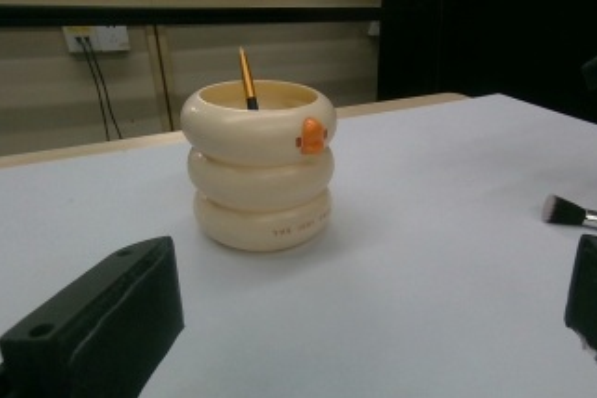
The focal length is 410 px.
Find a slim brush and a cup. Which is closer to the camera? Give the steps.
Slim brush: at (564, 212), depth ≈ 33.2 cm
Cup: at (259, 157), depth ≈ 24.1 cm
Depths: 24.1 < 33.2
Answer: cup
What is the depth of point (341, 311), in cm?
23.9
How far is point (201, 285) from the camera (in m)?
0.253
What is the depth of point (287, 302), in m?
0.244
